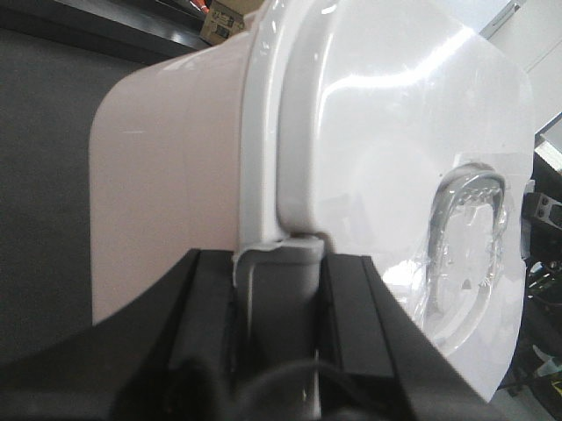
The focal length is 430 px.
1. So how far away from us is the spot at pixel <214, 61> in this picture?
Approximately 0.144 meters
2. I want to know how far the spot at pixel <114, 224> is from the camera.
Approximately 0.171 meters
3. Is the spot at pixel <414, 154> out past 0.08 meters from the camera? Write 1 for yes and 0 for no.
1
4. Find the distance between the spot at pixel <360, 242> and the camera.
Approximately 0.147 meters
